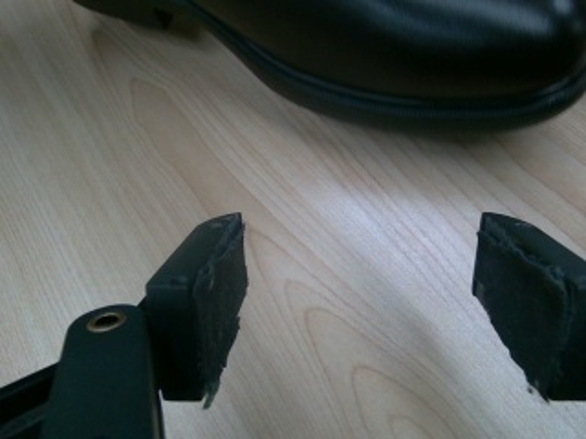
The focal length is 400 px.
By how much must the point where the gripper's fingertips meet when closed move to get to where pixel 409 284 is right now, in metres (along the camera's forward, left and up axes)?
(0.048, -0.029, -0.020)

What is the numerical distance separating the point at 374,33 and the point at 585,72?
3.03 inches

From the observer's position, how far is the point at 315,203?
0.183 metres

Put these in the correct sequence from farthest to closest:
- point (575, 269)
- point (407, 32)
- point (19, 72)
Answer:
point (19, 72), point (407, 32), point (575, 269)

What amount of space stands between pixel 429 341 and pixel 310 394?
50 mm

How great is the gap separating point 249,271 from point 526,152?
13.4 centimetres

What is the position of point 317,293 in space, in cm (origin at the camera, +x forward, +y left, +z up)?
(16.7, -1.1, -3.1)

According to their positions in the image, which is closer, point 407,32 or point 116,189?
point 407,32

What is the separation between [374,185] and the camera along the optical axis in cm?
18.0

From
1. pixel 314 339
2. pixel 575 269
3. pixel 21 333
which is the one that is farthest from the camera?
pixel 21 333

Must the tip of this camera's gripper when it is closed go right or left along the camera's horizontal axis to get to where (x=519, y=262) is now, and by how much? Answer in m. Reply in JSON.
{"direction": "right", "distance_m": 0.025}

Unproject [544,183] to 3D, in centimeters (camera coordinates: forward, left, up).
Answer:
(16.1, -10.8, 1.5)

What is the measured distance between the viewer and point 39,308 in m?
0.196

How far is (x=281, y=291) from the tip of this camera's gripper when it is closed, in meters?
0.069

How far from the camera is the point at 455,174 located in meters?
0.173

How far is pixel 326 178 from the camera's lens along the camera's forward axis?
0.615ft

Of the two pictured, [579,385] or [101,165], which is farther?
[101,165]

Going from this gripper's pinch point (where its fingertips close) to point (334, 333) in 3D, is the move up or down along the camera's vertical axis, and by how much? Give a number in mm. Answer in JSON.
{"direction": "down", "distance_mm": 39}

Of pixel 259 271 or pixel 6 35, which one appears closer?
pixel 259 271

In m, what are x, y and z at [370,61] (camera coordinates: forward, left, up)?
(0.146, -0.029, 0.059)

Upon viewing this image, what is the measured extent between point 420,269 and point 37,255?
185 millimetres

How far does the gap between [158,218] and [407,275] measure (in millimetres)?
121

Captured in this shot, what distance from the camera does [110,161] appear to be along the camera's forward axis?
222 mm

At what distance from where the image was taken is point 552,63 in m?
0.125

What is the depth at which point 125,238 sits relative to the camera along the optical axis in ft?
0.657

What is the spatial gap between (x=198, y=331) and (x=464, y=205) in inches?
5.26

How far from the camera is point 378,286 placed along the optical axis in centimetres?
16.2
